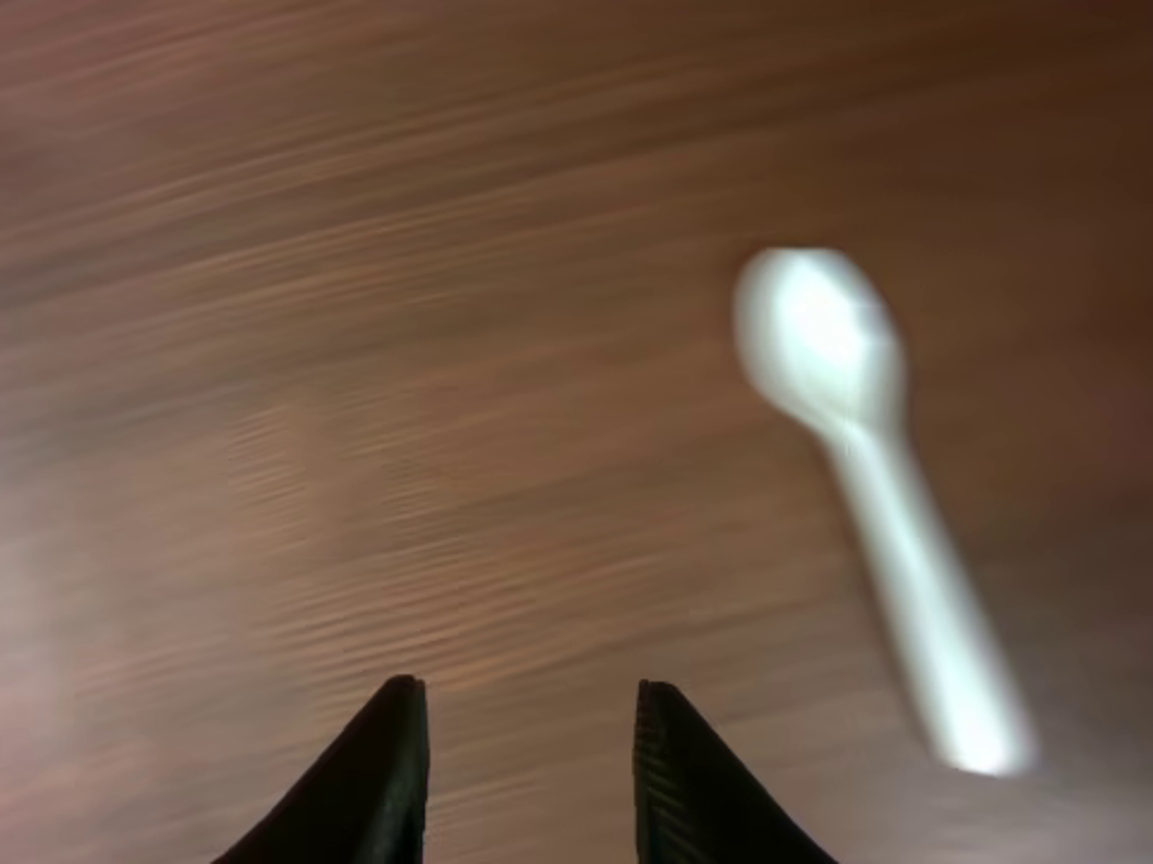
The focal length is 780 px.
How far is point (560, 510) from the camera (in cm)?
23.3
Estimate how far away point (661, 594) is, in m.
0.23
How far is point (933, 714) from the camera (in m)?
0.23
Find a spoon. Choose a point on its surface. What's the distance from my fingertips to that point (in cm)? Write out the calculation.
Where the fingertips would meet: at (526, 715), depth ≈ 9.5 cm
Spoon: at (815, 334), depth ≈ 22.5 cm
Forward = object depth − fingertip depth = 22.5 − 9.5 = 13.0 cm
Right of the fingertips ≈ 8.3 cm
Down from the fingertips ≈ -6.2 cm
Total distance = √(forward² + right² + down²) = √(13.0² + 8.3² + (-6.2)²) = 16.6 cm
